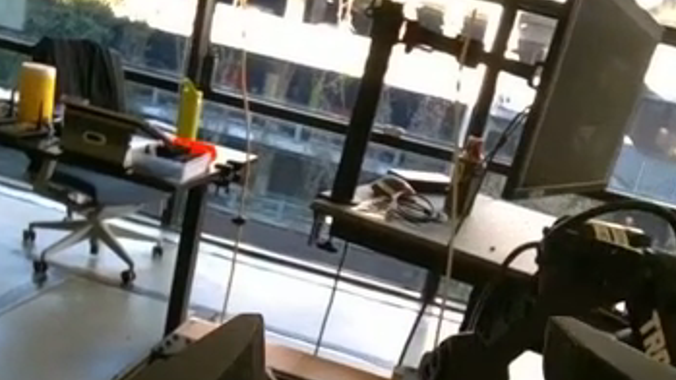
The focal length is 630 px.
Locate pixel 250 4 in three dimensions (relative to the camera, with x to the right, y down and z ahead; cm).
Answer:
(-47.6, -100.7, 351.9)

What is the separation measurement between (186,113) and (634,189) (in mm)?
2421

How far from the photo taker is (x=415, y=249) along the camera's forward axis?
120.0cm

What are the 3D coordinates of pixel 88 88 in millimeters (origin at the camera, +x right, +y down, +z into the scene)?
(-1224, -494, 3126)

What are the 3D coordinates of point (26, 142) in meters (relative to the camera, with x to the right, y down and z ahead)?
(-1.044, -0.156, 2.124)

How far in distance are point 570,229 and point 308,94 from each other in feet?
10.11

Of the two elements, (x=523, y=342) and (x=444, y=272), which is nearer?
(x=523, y=342)

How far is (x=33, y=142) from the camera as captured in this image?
2144mm

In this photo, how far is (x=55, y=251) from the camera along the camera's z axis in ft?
10.41

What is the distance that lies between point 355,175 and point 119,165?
1.12 meters

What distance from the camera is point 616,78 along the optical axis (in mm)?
1200

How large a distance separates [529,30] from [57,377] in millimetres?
2776

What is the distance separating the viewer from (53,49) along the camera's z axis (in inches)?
120.02

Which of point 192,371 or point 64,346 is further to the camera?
point 64,346

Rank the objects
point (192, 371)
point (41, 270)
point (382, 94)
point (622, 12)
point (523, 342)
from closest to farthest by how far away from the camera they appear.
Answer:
1. point (192, 371)
2. point (523, 342)
3. point (622, 12)
4. point (382, 94)
5. point (41, 270)

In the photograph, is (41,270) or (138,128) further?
(41,270)

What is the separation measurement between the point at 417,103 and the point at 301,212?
89.5cm

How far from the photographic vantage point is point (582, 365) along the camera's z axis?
0.09m

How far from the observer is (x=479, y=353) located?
694 mm

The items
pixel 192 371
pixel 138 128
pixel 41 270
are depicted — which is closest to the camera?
pixel 192 371

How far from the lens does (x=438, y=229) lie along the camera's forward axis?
125.6 centimetres

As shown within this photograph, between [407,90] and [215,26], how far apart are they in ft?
3.71

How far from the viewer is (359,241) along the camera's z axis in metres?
1.26
